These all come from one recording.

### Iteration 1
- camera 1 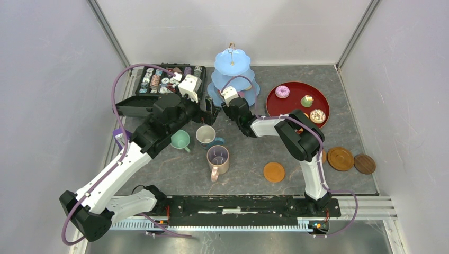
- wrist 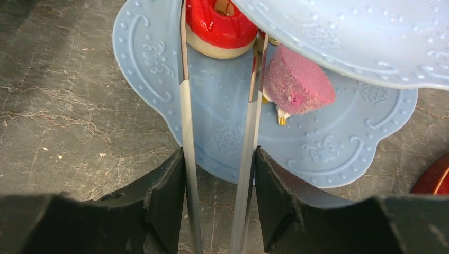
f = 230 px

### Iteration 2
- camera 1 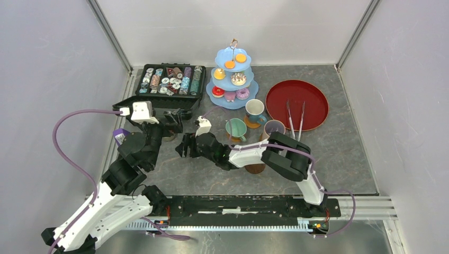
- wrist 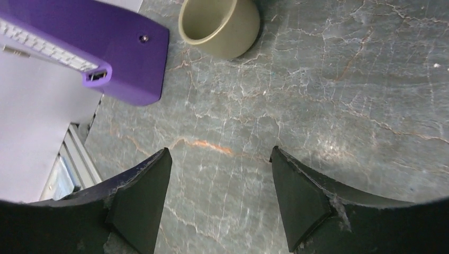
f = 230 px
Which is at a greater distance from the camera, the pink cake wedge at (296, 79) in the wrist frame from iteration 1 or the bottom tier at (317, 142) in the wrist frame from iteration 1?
the bottom tier
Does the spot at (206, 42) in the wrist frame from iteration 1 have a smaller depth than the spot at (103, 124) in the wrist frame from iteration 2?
yes
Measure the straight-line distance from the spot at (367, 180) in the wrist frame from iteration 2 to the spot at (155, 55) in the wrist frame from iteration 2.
26.3 cm
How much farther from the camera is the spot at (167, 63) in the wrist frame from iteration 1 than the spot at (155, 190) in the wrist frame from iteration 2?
5.6 cm
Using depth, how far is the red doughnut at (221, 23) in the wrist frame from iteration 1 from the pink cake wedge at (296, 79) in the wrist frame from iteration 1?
6.4 cm
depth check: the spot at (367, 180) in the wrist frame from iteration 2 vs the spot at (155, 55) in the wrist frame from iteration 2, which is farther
the spot at (155, 55) in the wrist frame from iteration 2
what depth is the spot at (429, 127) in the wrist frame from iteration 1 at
22.8 cm
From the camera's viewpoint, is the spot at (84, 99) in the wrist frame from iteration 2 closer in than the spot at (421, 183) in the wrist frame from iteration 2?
no
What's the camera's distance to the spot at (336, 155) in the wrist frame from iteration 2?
16.4 cm
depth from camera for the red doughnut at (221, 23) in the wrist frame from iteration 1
15.8 cm
